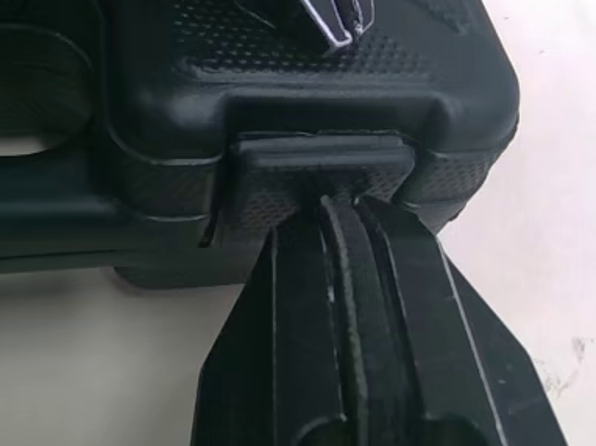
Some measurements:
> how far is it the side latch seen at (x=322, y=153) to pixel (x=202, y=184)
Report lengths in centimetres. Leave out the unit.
1.7
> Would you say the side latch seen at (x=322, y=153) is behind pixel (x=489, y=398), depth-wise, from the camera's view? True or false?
true
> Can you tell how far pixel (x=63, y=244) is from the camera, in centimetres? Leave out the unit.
8.6
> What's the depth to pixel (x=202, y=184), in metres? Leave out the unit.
0.084
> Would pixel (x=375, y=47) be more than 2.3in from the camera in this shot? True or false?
true
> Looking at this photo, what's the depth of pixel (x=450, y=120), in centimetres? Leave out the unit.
8.9
